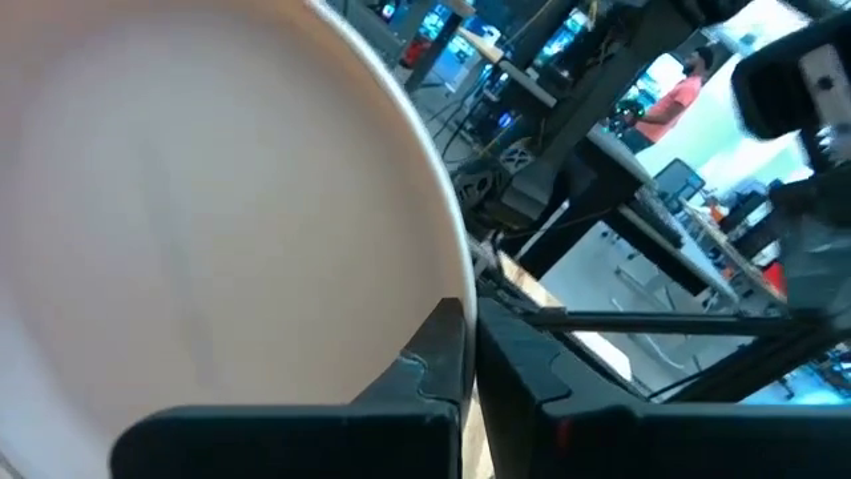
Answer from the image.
Q1. How should I move — left/right, up/down — so the gripper aims at the plate near 234,257 in inches? No need to be exact.
A1. 3 in to the left and 0 in up

Q2. How far should the end effector advance along its axis to be level with the plate near 234,257 in inches? No need to be exact.
A2. Approximately 1 in

